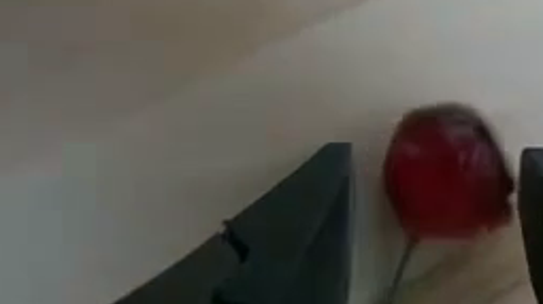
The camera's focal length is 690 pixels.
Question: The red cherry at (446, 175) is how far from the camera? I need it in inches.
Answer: The red cherry at (446, 175) sits about 4.2 inches away.

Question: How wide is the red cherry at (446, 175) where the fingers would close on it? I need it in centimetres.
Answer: I'd say 2.0 centimetres.

